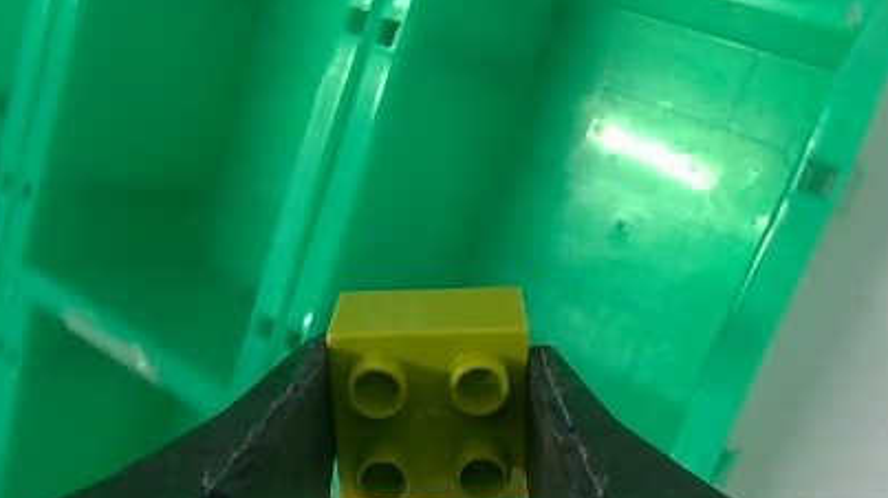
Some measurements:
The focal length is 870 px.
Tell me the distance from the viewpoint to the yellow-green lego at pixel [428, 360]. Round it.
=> ~0.14 metres
